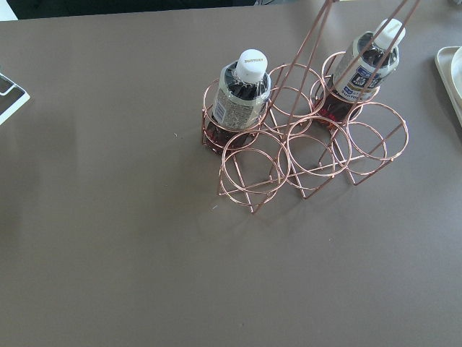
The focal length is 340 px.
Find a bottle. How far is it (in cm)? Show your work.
Pixel: (244, 84)
Opposite edges: (216, 96), (265, 109)
Size in pixels = √((265 - 216)² + (109 - 96)²) = 51 px
Real size ≈ 6.0 cm
Distance from the camera = focal length × real size / size in pixels = 340 × 6.0 / 51 = 40.0 cm
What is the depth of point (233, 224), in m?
0.51
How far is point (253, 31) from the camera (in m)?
0.64
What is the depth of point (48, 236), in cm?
47.4
